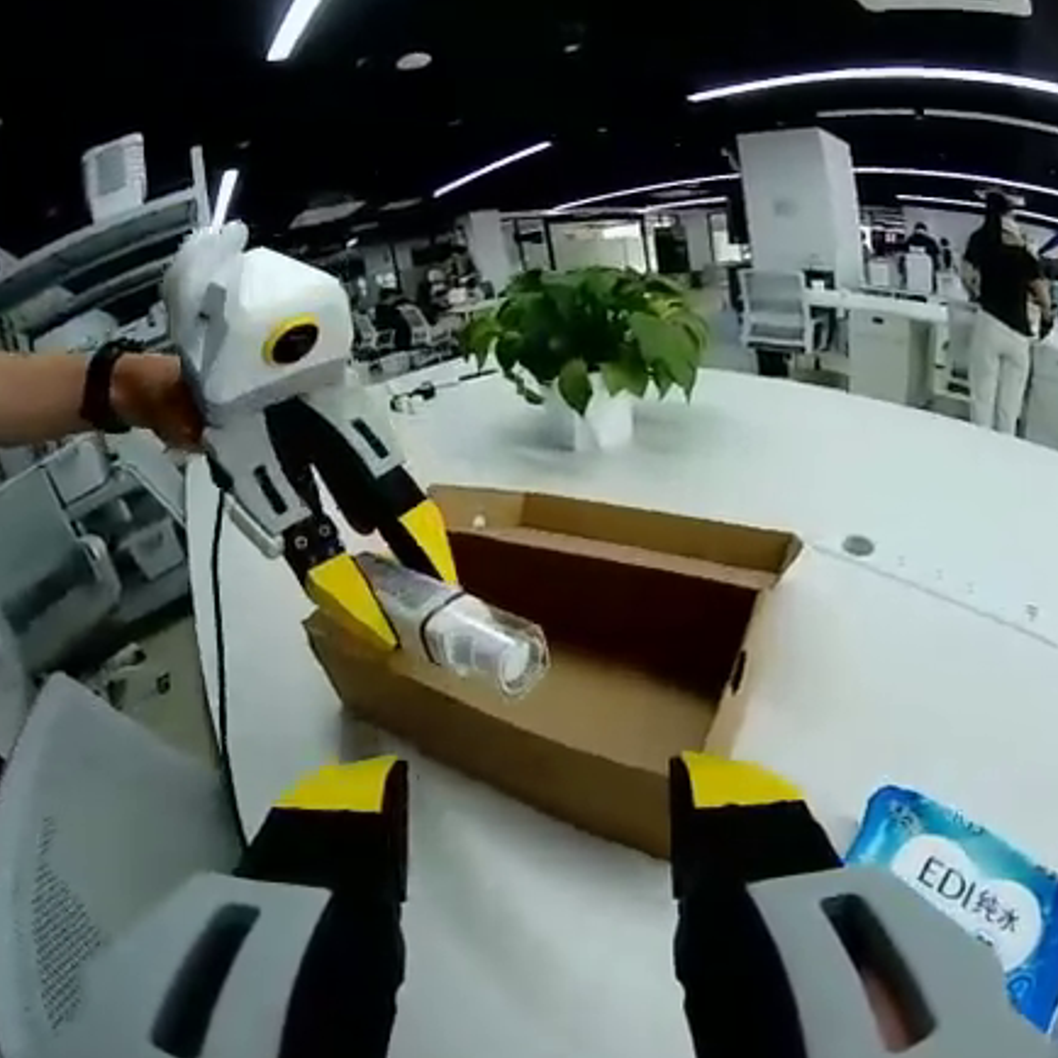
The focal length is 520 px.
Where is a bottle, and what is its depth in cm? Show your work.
Location: (444, 625)
Edges: (428, 662), (462, 591)
Span in pixels = sqrt((462 - 428)**2 + (662 - 591)**2) = 79 px
True span ~ 3.2 cm
Distance from the camera = focal length * true span / span in pixels = 520 * 3.2 / 79 = 21.1 cm
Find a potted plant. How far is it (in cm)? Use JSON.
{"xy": [591, 337], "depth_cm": 66.5}
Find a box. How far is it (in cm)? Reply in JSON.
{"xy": [644, 600], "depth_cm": 37.1}
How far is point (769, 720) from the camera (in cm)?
31.8
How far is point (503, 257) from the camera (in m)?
5.776
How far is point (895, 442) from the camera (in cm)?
66.7
